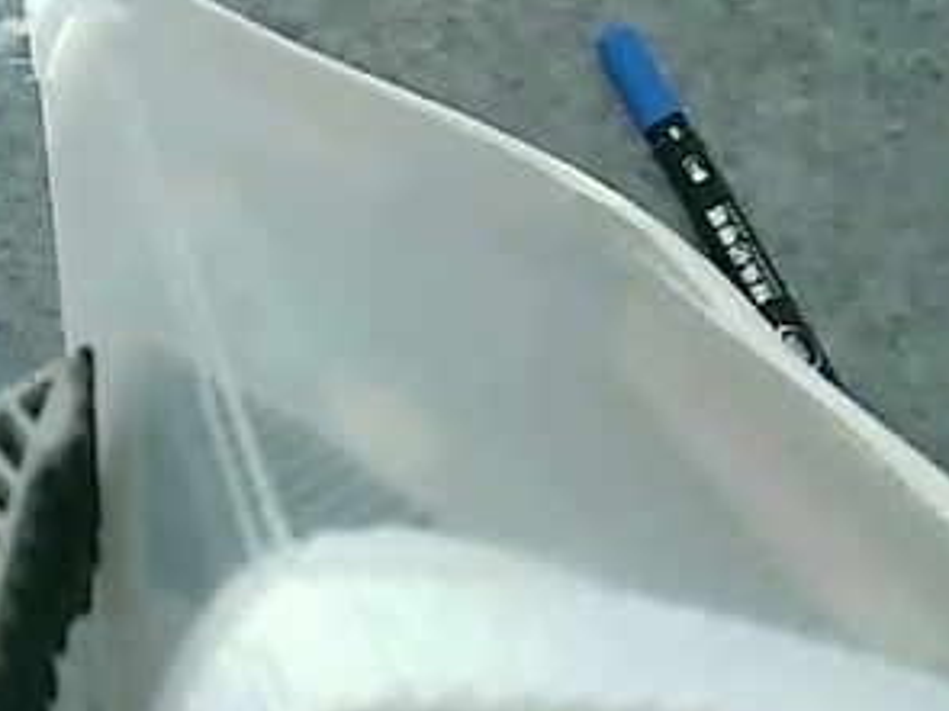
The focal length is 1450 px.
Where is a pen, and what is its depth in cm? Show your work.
Position in the image: (722, 226)
Edge pixels: (606, 30), (795, 352)
Span in the image = sqrt((795 - 606)**2 + (352 - 30)**2) = 373 px
Physical span ~ 8.8 cm
Distance from the camera = focal length * physical span / span in the image = 1450 * 8.8 / 373 = 34.2 cm
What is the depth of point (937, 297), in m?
0.341
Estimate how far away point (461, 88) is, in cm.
34.8
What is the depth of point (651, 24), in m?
0.361
